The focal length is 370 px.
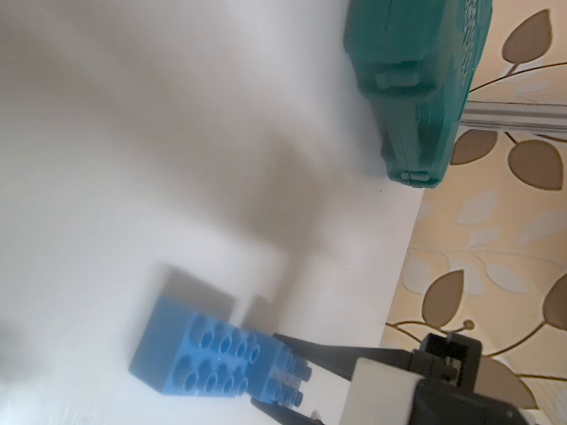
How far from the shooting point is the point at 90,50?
9.8 centimetres

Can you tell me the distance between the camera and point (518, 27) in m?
0.581

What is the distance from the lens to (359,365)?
131 millimetres

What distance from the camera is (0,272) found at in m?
0.085

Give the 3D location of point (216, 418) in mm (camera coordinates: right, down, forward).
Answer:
(-40, 113, 204)

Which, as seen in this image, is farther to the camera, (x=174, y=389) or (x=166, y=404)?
(x=166, y=404)

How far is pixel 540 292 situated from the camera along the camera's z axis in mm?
687

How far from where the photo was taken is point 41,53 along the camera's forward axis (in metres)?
0.086

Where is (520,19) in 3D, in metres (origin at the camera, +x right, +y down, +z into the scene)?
(0.299, -0.232, 0.567)

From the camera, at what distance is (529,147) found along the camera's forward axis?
750 millimetres

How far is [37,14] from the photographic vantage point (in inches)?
3.31

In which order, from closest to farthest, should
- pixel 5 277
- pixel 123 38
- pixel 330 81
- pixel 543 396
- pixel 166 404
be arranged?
pixel 5 277, pixel 123 38, pixel 166 404, pixel 330 81, pixel 543 396

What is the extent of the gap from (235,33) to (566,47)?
0.608m

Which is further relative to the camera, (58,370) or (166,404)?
(166,404)

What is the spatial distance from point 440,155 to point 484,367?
47.3cm

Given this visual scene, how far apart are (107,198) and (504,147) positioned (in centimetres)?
79.8

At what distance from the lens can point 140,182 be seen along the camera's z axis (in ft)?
0.399

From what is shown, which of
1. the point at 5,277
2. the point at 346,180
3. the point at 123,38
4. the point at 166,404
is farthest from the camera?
the point at 346,180

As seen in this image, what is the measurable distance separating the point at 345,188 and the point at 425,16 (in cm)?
12.6

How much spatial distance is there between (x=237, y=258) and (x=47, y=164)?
11.1 centimetres

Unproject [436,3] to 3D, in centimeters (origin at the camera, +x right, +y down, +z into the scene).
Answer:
(8.1, -10.7, 23.3)

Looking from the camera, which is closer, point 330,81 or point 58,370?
point 58,370
